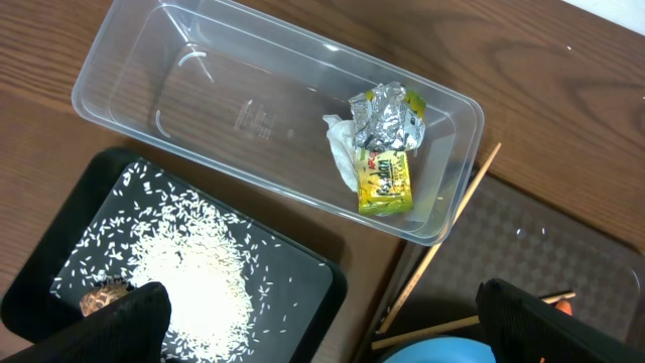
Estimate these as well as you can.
Prompt: whats the distance to the shallow black tray located at (x=36, y=314) from the gripper fingers
Tell me briefly.
Response: My estimate: 36.4 cm.

